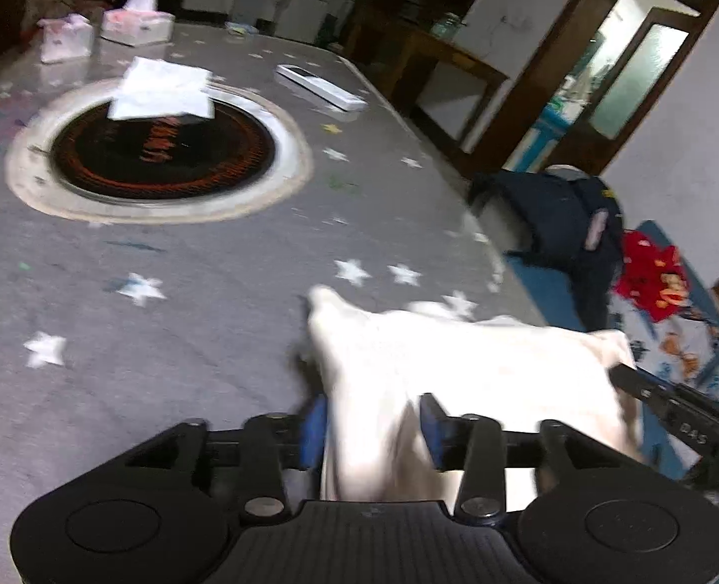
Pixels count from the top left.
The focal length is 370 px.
what is distance of the counter at column 181, row 279 to the camera
Report lengths in inches. -> Approximately 7.9 inches
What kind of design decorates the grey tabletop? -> It is scattered with star shapes, mostly white.
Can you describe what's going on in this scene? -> A black gripper is at a cream cloth by the edge of a grey table with white stars on it. The table has a round black panel with a white paper or tissue lying on it, and a white device nearby. To the right are a dark garment, some red and patterned fabric, and an open doorway in the background.
Estimate the real-world distance between point column 176, row 177 and the counter at column 181, row 279. Report lengths in inches. -> Approximately 4.5 inches
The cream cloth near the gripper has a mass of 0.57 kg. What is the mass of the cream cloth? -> 0.57 kg
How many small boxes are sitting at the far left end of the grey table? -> Two boxes
What's the z-distance of point column 176, row 177 from the camera? Report lengths in inches. -> Approximately 10.4 inches
